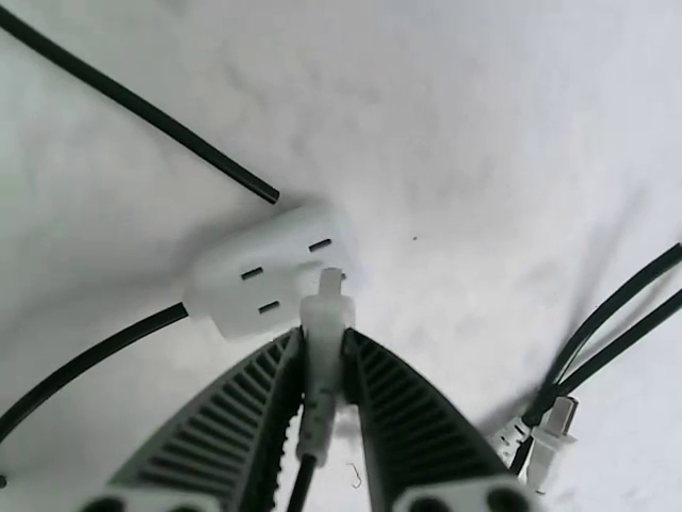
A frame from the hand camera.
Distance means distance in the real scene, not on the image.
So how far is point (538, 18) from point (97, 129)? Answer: approx. 13.0 centimetres
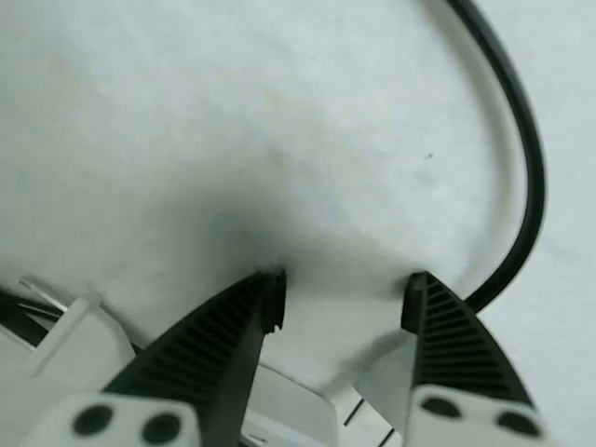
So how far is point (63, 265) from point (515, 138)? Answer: approx. 13.0 centimetres
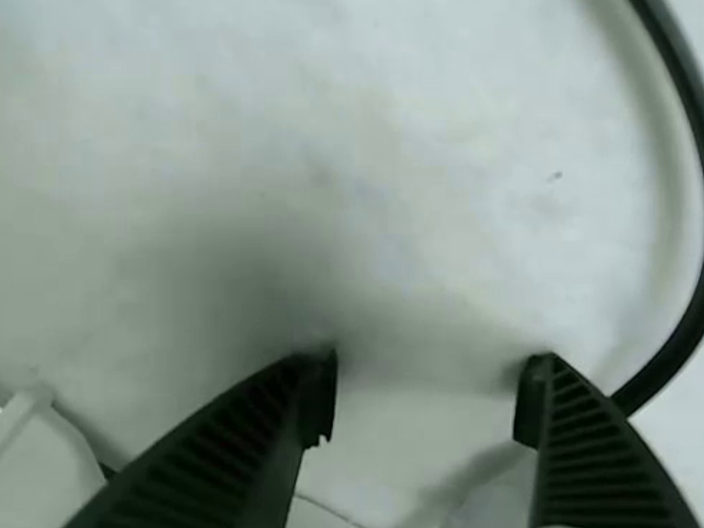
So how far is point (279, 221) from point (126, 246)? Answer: approx. 2.6 centimetres
